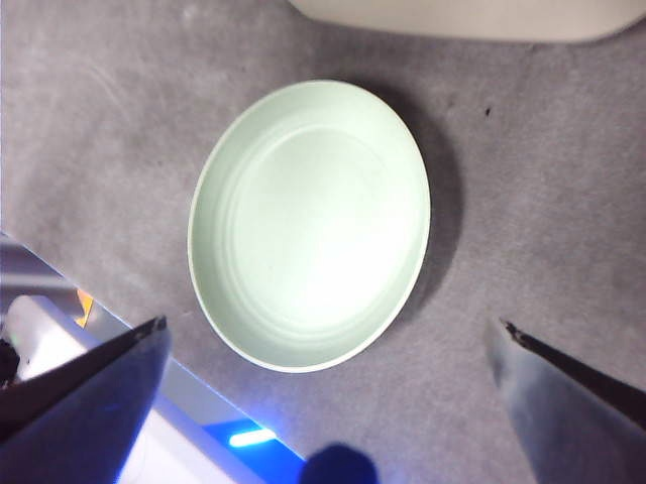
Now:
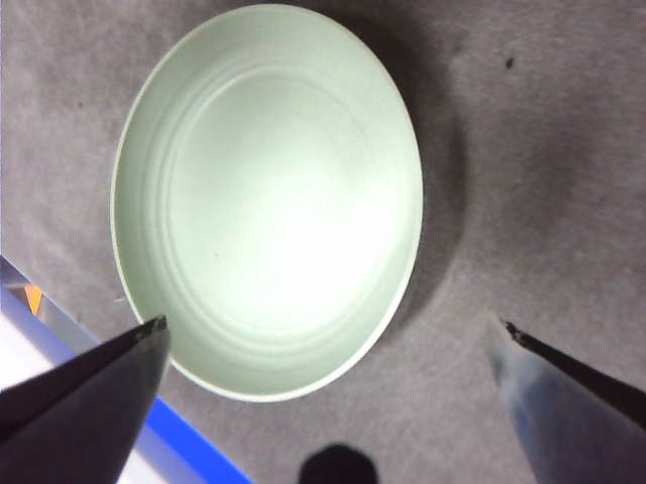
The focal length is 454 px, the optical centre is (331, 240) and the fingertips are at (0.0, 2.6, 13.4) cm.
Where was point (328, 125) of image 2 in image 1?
[357, 163]
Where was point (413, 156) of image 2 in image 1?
[422, 178]
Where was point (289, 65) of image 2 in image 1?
[328, 123]
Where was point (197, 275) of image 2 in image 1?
[254, 285]
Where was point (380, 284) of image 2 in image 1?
[401, 273]
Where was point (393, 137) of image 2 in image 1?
[407, 166]
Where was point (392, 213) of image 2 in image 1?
[407, 220]
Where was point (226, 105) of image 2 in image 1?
[280, 155]
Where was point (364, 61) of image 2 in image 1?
[385, 114]
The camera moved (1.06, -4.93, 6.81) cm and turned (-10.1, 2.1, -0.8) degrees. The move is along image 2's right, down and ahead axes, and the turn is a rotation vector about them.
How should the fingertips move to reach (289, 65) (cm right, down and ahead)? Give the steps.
Match in image 1: (328, 123)
Lens distortion: small
Without the rotation = (328, 123) rotated by (10.1, -2.1, 0.8) degrees = (313, 32)
Parallax in y = 32 - 65 = -33 px
Pixels from centre = 32 - 240 = -208 px
Depth = (focal length * move down - pixels from centre * move ahead) / parallax = (454 * (-4.93) - (-208) * 6.81) / (-33) = (-2238.22 - (-1416.48)) / (-33) = -821.74 / (-33) = 24.9 cm
Right of the camera = (x - centre x) * depth / focal length = (289 - 331) * 24.9 / 454 = -2.3 cm
Down from the camera = (y - centre y) * depth / focal length = (65 - 240) * 24.9 / 454 = -9.6 cm
Offset = (right, down, depth) - fingertips = (-2.3, -9.6, 24.9) - (0.0, 2.6, 13.4) = (-2.3, -12.2, 11.5) cm
Is that point where the fingertips would close? no
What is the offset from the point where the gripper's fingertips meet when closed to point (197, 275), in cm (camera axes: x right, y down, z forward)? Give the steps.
Match in image 1: (254, 285)
Lens distortion: small
Without the rotation = (254, 285) rotated by (10.1, -2.1, 0.8) degrees = (237, 204)
Parallax in y = 204 - 275 = -71 px
Pixels from centre = 204 - 240 = -36 px
Depth = (focal length * move down - pixels from centre * move ahead) / parallax = (454 * (-4.93) - (-36) * 6.81) / (-71) = (-2238.22 - (-245.16)) / (-71) = -1993.06 / (-71) = 28.1 cm
Right of the camera = (x - centre x) * depth / focal length = (197 - 331) * 28.1 / 454 = -8.3 cm
Down from the camera = (y - centre y) * depth / focal length = (275 - 240) * 28.1 / 454 = 2.2 cm
Offset = (right, down, depth) - fingertips = (-8.3, 2.2, 28.1) - (0.0, 2.6, 13.4) = (-8.3, -0.4, 14.7) cm
Is that point where the fingertips would close? no
